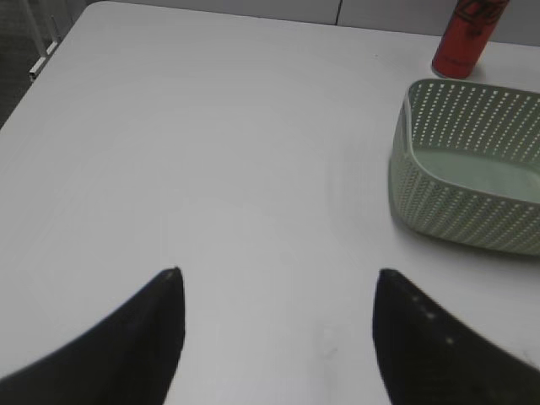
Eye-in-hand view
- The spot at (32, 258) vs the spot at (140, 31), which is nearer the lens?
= spot at (32, 258)
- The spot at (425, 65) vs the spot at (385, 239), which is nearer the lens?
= spot at (385, 239)
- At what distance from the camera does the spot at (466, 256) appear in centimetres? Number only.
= 40.8
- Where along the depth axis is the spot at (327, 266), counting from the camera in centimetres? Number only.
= 39.4
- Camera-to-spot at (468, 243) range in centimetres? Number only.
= 40.1
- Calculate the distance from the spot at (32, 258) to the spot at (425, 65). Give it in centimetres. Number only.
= 56.5
